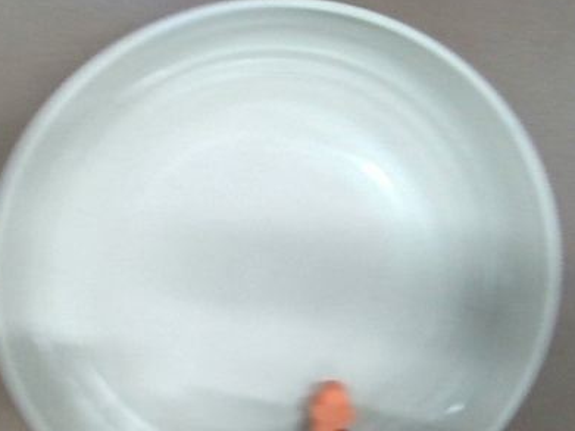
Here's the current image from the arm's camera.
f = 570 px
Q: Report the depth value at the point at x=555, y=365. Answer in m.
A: Approximately 0.240 meters.
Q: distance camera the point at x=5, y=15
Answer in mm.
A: That's 194 millimeters.
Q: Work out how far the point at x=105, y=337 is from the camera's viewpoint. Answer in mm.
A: Looks like 211 millimeters.
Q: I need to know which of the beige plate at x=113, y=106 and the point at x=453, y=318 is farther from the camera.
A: I think the point at x=453, y=318.
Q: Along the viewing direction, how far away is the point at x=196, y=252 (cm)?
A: About 21.1 centimeters.
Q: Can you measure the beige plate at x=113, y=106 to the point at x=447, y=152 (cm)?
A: Roughly 11.7 centimeters.
